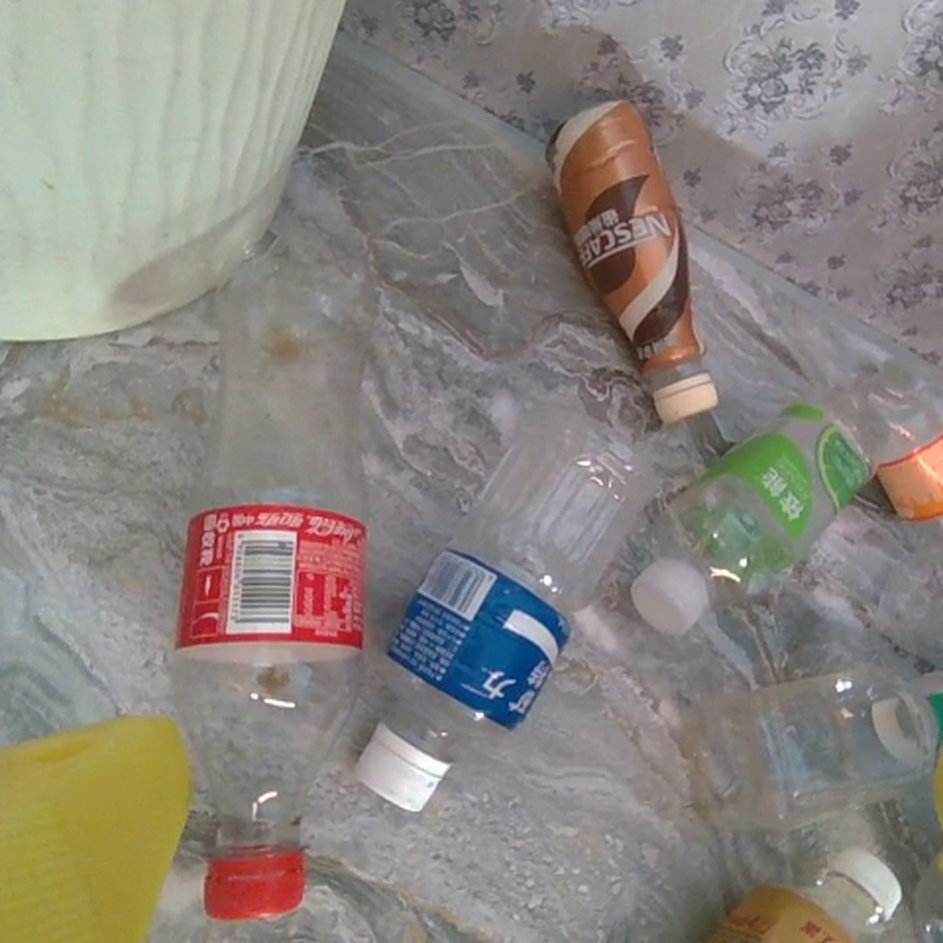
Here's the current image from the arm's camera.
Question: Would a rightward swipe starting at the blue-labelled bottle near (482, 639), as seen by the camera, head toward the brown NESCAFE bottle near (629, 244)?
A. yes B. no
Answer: A.

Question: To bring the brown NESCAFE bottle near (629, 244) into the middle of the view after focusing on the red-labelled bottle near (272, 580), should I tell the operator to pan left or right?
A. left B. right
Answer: B.

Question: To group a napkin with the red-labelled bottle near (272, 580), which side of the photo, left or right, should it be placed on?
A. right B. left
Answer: B.

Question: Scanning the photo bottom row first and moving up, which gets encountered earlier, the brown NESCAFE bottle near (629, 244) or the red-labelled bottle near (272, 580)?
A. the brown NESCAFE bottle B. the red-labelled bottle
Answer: B.

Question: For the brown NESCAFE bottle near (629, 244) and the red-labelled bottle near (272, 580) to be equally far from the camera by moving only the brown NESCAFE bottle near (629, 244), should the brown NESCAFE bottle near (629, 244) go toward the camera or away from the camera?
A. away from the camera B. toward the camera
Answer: B.

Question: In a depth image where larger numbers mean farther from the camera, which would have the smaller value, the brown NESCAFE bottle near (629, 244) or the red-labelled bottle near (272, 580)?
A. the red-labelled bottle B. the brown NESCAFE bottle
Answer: A.

